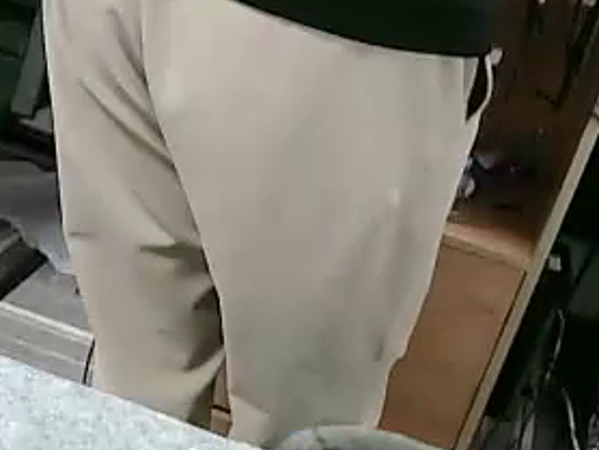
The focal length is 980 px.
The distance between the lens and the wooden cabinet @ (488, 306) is 1.323 meters.
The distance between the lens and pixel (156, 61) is 0.764 meters.
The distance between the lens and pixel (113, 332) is 0.976 meters.
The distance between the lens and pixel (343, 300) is 0.812 meters.
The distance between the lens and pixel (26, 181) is 2.216 meters.
